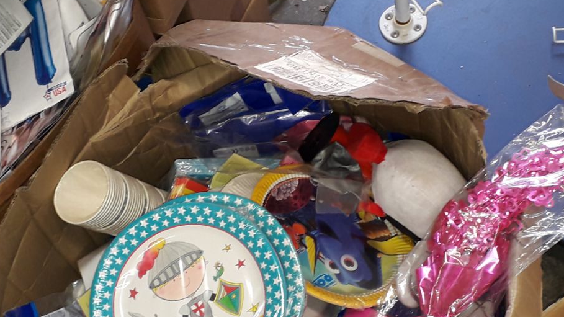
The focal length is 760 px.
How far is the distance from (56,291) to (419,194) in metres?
0.51

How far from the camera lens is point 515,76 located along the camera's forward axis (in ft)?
4.73

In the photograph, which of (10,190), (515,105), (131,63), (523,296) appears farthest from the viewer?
(515,105)

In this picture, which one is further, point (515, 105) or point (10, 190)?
point (515, 105)

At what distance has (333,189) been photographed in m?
1.02

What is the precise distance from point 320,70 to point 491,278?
1.04ft

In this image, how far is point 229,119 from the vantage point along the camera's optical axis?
109 cm

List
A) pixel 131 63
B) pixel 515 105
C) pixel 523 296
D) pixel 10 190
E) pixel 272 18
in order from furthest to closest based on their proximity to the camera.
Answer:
pixel 272 18 → pixel 515 105 → pixel 131 63 → pixel 10 190 → pixel 523 296

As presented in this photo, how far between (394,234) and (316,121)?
200 mm

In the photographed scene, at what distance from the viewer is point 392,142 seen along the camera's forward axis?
1.03 meters

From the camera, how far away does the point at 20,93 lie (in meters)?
1.03

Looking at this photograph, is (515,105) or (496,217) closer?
(496,217)

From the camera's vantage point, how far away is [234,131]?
1099 mm

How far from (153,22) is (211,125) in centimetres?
20

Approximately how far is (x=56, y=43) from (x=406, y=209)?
52cm

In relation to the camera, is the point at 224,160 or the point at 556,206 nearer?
the point at 556,206

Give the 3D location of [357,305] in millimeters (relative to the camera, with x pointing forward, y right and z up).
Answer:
(928, 93, -181)

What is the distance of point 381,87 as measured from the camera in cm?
88

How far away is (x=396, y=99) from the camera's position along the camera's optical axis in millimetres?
844

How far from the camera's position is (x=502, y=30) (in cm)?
150

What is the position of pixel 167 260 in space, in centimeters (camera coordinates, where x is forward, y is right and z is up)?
(98, -15, -13)

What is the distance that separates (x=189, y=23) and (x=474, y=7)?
0.72 m

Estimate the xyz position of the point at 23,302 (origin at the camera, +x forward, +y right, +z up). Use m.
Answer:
(0.96, -0.33, -0.18)
